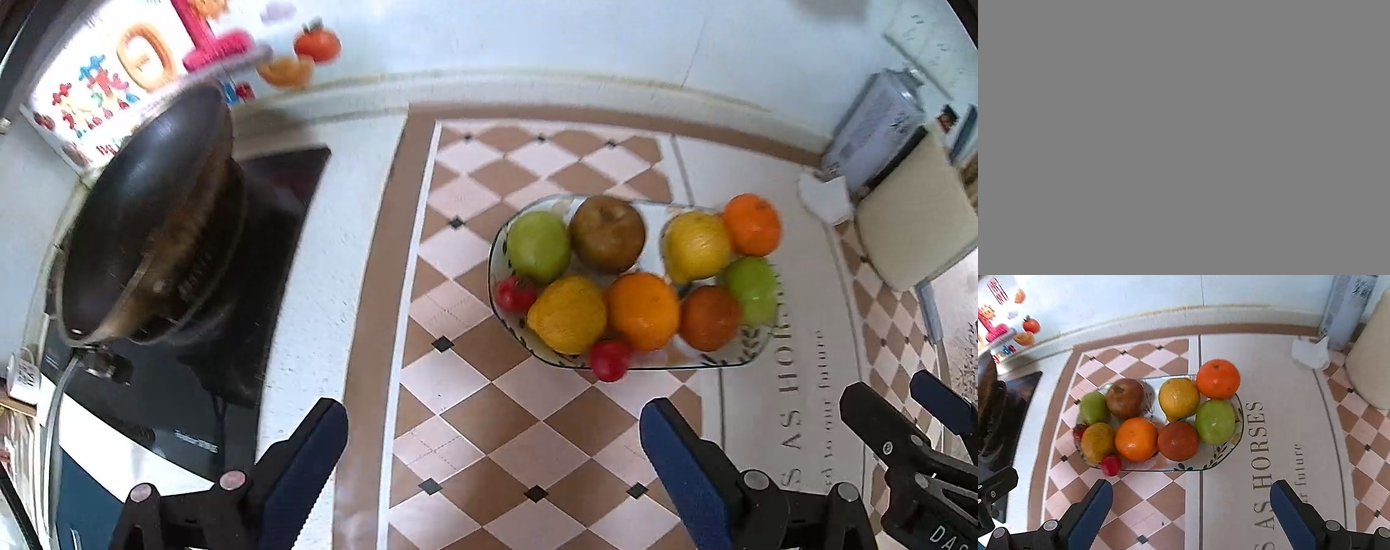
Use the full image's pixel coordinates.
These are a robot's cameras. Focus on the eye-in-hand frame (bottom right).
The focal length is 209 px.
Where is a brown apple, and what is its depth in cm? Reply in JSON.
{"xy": [1126, 398], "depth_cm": 29.7}
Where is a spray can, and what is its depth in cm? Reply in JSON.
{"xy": [1349, 300], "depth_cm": 25.3}
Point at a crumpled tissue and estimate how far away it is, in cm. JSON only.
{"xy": [1310, 352], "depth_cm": 35.8}
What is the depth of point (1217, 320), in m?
0.42
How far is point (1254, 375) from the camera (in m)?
0.36
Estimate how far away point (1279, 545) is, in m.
0.24
